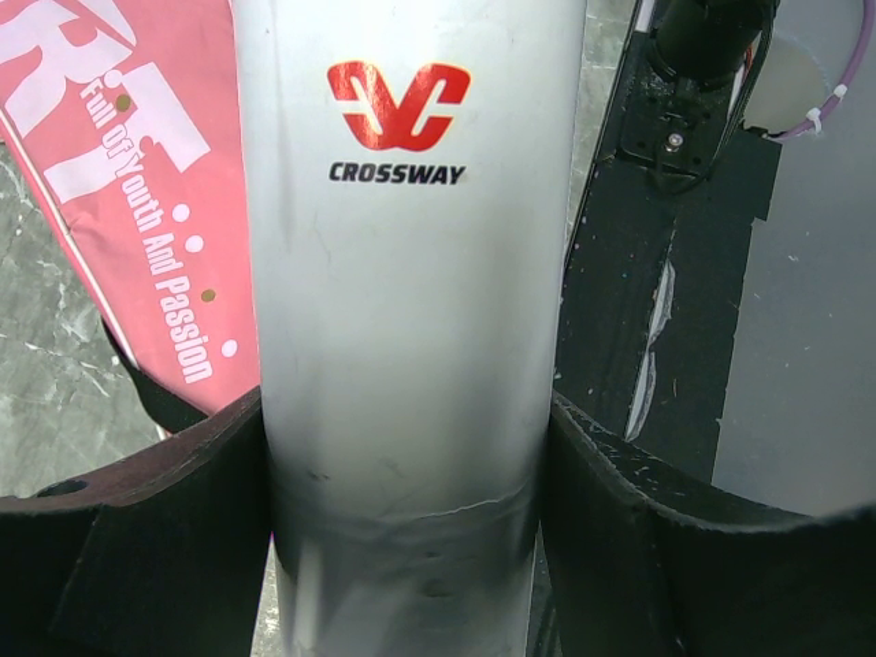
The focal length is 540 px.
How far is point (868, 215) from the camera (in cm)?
36.8
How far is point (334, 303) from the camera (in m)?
0.087
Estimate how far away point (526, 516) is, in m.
0.112
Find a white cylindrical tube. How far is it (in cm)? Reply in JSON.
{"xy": [408, 123], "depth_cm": 7.8}
